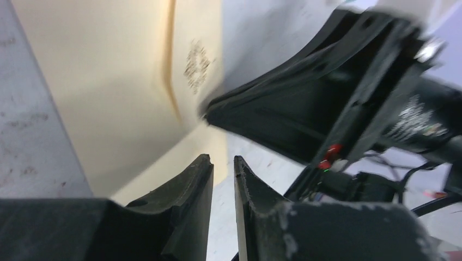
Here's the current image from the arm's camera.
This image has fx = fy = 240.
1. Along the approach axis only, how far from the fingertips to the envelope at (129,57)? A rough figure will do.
Something like 3 centimetres.
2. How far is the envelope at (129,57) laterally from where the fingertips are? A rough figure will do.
5 centimetres to the left, approximately.
